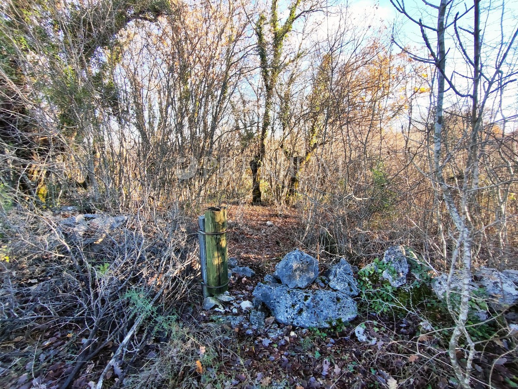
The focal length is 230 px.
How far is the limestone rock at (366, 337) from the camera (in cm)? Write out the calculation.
Endpoints: (357, 325), (373, 344)
True size: about 26.0 cm
Size in pixels = sqrt((373 - 357)^2 + (344 - 325)^2) = 25 px
Distance from the camera = focal length * true size / size in pixels = 230 * 26.0 / 25 = 239.2 cm
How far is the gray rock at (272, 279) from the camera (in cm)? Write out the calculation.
Endpoints: (263, 277), (278, 281)
True size: about 22.7 cm
Size in pixels = sqrt((278 - 263)^2 + (281 - 277)^2) = 16 px
Distance from the camera = focal length * true size / size in pixels = 230 * 22.7 / 16 = 326.3 cm
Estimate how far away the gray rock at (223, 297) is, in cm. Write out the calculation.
Endpoints: (214, 297), (233, 300)
True size: about 24.5 cm
Size in pixels = sqrt((233 - 214)^2 + (300 - 297)^2) = 19 px
Distance from the camera = focal length * true size / size in pixels = 230 * 24.5 / 19 = 296.6 cm
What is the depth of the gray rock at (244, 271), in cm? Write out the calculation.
Endpoints: (231, 270), (255, 272)
True size: about 37.8 cm
Size in pixels = sqrt((255 - 231)^2 + (272 - 270)^2) = 24 px
Distance from the camera = focal length * true size / size in pixels = 230 * 37.8 / 24 = 362.2 cm
